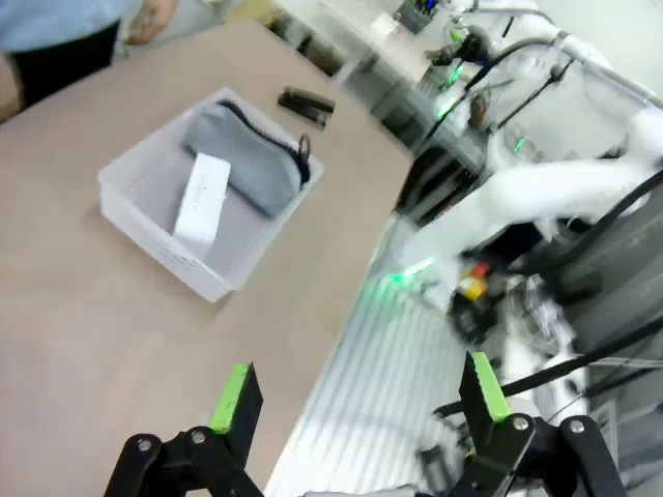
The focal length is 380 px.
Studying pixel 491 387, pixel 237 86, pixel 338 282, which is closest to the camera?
pixel 491 387

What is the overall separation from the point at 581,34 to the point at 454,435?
2919 millimetres

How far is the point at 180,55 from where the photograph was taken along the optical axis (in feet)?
2.07

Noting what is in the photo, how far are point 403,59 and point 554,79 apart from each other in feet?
2.55

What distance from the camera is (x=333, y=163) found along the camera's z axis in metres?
0.74

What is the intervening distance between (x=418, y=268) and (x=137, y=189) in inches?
25.50

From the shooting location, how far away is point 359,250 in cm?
67.0

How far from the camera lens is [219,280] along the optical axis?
0.40 metres

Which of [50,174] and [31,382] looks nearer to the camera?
[31,382]

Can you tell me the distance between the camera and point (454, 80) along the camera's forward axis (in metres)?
1.88

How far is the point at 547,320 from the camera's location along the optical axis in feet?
3.41

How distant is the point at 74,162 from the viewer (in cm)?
41.9

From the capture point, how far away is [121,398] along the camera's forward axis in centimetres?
34.0

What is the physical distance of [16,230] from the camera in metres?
0.34

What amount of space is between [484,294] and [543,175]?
0.46 metres

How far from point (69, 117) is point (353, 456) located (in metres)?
0.73

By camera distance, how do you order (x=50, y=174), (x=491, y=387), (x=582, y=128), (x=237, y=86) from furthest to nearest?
(x=582, y=128) → (x=237, y=86) → (x=50, y=174) → (x=491, y=387)

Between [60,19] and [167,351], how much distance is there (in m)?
0.53

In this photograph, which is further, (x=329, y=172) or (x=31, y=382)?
(x=329, y=172)

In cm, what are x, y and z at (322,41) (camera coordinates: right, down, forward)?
(-5.0, -107.3, 169.3)

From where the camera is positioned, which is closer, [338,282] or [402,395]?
[338,282]

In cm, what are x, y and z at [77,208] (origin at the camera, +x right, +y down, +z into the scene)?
(-32.5, -5.8, 39.9)

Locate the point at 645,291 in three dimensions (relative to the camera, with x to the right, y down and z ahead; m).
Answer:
(1.934, 0.231, 1.732)
